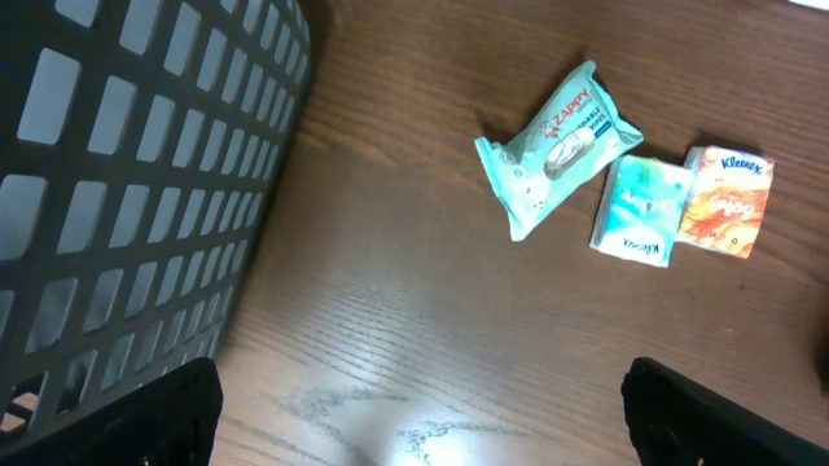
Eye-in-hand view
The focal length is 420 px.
<question>the orange tissue pack @ (x=726, y=199) how wide</question>
<answer>52 millimetres</answer>
<question>I need the actual distance from the orange tissue pack @ (x=726, y=199) to the teal tissue pack @ (x=641, y=209), not the on-screen one.</question>
<answer>59 millimetres</answer>
